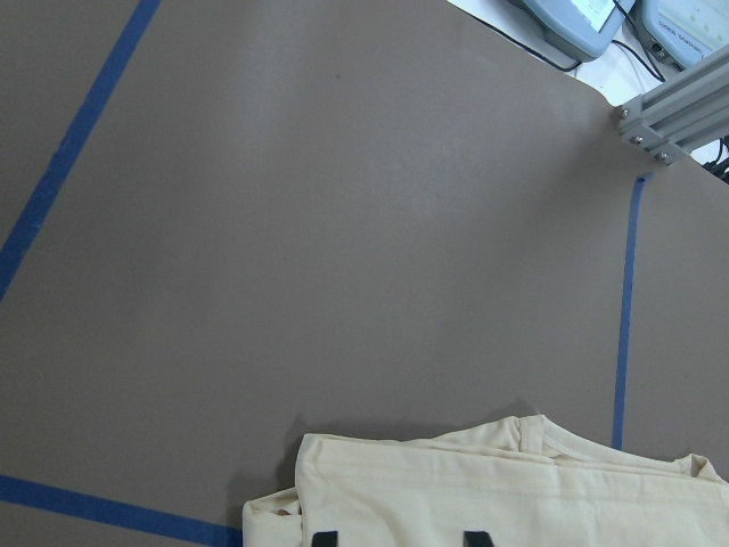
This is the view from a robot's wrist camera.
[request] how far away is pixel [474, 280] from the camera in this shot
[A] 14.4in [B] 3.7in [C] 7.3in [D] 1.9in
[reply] A
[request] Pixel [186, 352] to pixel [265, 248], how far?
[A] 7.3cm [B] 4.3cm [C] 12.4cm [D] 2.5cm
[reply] A
